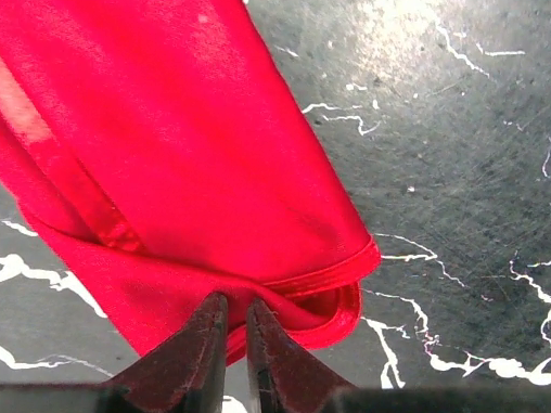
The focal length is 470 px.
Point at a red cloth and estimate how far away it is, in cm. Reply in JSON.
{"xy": [107, 89], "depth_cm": 12.8}
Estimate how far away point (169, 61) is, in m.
0.125
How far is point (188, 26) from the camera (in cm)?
12.1
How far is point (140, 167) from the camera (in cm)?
13.8
